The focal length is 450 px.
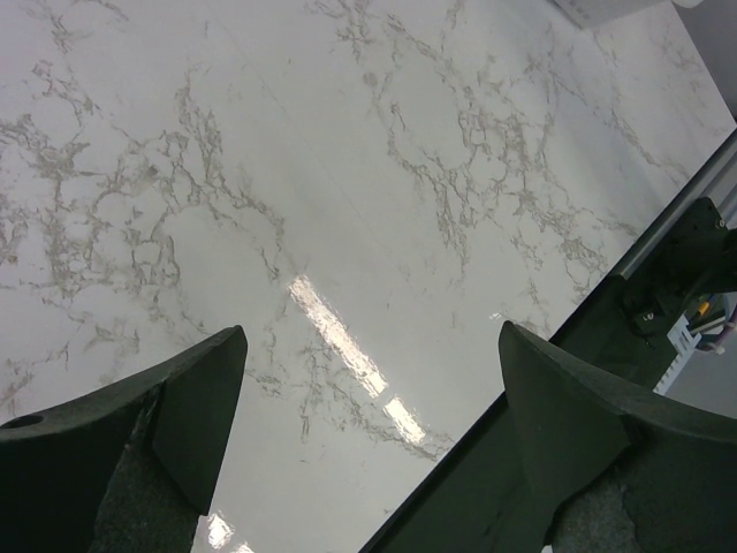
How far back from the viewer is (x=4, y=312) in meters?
0.261

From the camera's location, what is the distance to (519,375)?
12.6 cm

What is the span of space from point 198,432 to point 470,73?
15.83 inches

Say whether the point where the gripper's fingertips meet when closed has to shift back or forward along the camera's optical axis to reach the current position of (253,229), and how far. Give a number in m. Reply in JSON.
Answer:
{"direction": "forward", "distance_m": 0.173}

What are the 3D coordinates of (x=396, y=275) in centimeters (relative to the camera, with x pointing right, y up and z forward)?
(1.7, 0.2, 36.3)

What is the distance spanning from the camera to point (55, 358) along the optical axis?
10.56 inches

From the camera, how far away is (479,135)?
411 millimetres

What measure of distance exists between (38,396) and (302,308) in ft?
0.548

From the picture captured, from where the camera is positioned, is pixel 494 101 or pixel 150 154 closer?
pixel 150 154

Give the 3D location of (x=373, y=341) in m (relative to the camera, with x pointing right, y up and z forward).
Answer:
(-0.001, -0.049, 0.349)

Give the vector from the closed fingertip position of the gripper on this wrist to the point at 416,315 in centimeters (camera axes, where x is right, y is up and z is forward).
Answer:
(3.5, -1.1, 21.7)

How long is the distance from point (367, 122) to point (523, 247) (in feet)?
0.591

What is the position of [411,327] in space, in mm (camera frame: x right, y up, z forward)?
(29, -40, 363)

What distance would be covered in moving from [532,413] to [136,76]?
324mm

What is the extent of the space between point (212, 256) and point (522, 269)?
26.8 centimetres

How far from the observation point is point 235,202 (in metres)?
0.319

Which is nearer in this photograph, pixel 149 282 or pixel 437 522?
pixel 149 282

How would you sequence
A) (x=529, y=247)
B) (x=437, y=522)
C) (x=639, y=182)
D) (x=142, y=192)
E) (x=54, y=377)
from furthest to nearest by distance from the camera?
(x=639, y=182), (x=529, y=247), (x=437, y=522), (x=142, y=192), (x=54, y=377)

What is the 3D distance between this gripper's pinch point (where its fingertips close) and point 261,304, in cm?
18.7

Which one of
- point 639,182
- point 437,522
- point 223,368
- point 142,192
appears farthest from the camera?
point 639,182

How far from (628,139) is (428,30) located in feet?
0.839

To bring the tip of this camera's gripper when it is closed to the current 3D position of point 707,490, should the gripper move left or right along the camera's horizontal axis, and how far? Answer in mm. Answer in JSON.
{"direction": "right", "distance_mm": 43}

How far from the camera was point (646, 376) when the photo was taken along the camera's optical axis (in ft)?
1.492

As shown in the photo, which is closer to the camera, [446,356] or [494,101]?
[446,356]

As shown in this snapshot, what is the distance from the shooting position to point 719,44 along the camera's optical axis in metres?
0.577

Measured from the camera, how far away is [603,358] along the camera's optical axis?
437 mm

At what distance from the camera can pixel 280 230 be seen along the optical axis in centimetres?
33.0
